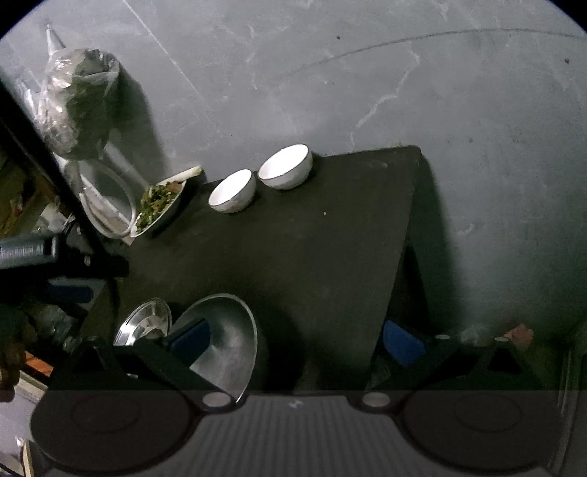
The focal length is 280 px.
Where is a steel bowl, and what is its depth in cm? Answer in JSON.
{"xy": [151, 318], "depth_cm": 31.6}
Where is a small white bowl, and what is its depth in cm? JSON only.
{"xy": [294, 168], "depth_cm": 35.0}
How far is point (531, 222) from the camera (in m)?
0.30
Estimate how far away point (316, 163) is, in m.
0.40
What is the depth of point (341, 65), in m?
0.27
